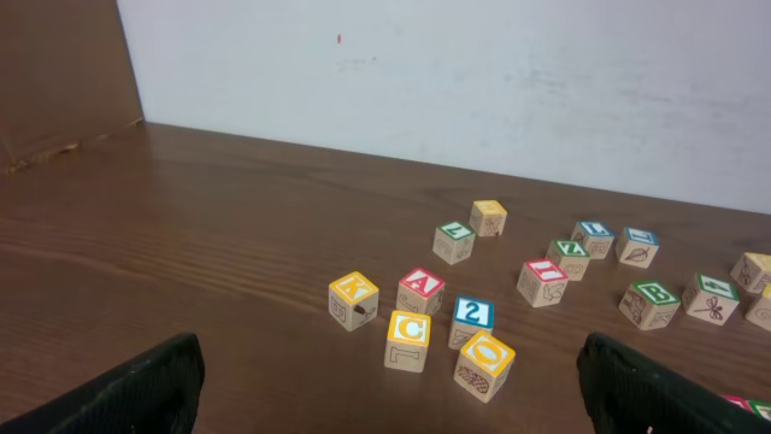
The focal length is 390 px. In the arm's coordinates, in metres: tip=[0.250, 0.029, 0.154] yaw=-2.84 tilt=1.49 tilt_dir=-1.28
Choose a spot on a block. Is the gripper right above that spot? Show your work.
Block: at (486, 357)
Spot straight below the gripper: below the image
Offset right in the image ≈ 0.081 m
Offset up in the image ≈ 0.116 m
Image right, in the arm's axes = (cos(yaw), sin(yaw)) = (cos(-2.84), sin(-2.84)) = (-0.955, -0.297)
Image up, in the arm's axes = (-sin(yaw), cos(yaw)) = (0.297, -0.955)
Move = offset right · image right + offset up · image up = 0.081 · (-0.955, -0.297) + 0.116 · (0.297, -0.955) = (-0.043, -0.135) m
Target = tip + move = (0.250, 0.029) + (-0.043, -0.135) = (0.207, -0.106) m
Distance to move = √((-0.043)² + (-0.135)²) = 0.142 m
Lined up (within 0.02 m)? 0.142 ≥ 0.02, so no
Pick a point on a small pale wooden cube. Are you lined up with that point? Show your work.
Small pale wooden cube: at (711, 297)
Spot straight below the gripper: below the image
Offset right in the image ≈ 0.306 m
Offset up in the image ≈ 0.199 m
Image right, in the arm's axes = (cos(yaw), sin(yaw)) = (cos(-2.84), sin(-2.84)) = (-0.955, -0.297)
Image up, in the arm's axes = (-sin(yaw), cos(yaw)) = (0.297, -0.955)
Move = offset right · image right + offset up · image up = 0.306 · (-0.955, -0.297) + 0.199 · (0.297, -0.955) = (-0.233, -0.281) m
Target = tip + move = (0.250, 0.029) + (-0.233, -0.281) = (0.017, -0.252) m
Distance to move = √((-0.233)² + (-0.281)²) = 0.365 m
Lined up (within 0.02 m)? 0.365 ≥ 0.02, so no
